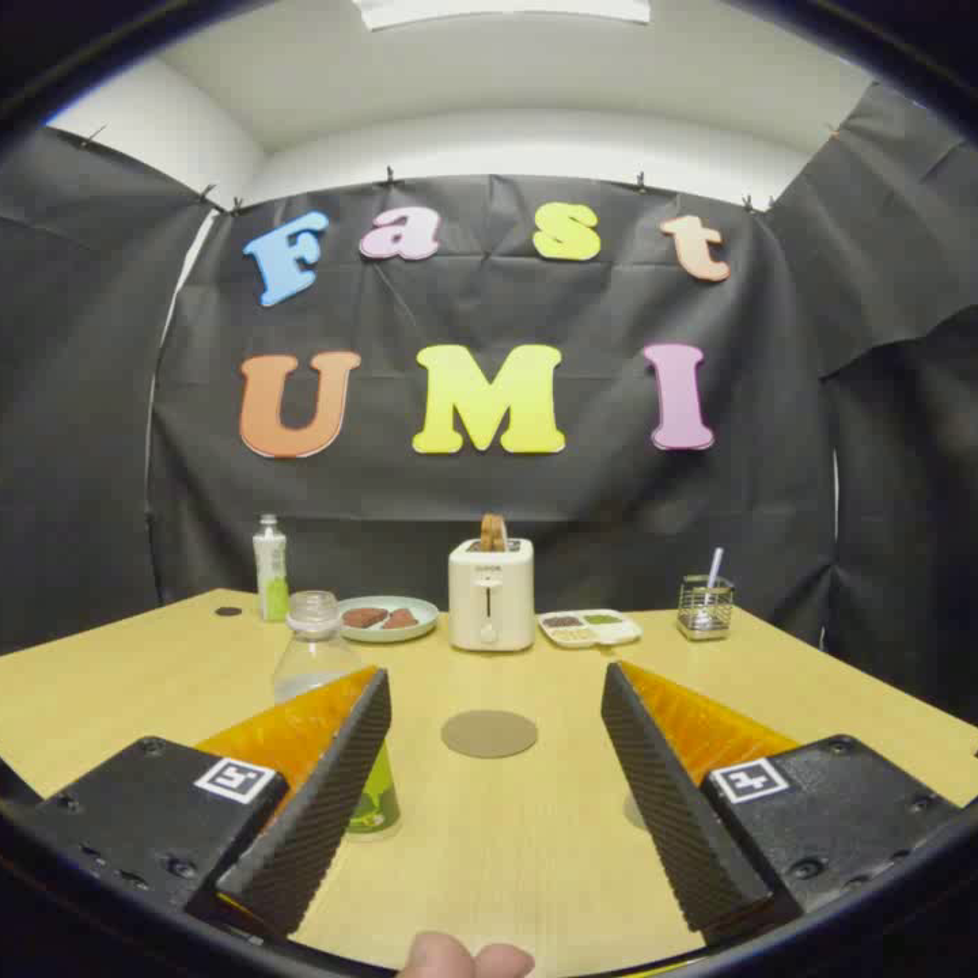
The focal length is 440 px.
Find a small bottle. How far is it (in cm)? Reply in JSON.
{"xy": [269, 568], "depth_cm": 66.5}
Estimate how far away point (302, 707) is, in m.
0.105
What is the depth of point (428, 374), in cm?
97.5
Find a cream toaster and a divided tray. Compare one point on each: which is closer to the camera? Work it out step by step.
Cream toaster: pixel (492, 594), depth ≈ 60.9 cm
Divided tray: pixel (588, 626), depth ≈ 67.8 cm
Compare the depths: 60.9 < 67.8
Closer: cream toaster
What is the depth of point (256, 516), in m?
0.904
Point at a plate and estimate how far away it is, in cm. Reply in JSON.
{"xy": [387, 618], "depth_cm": 73.9}
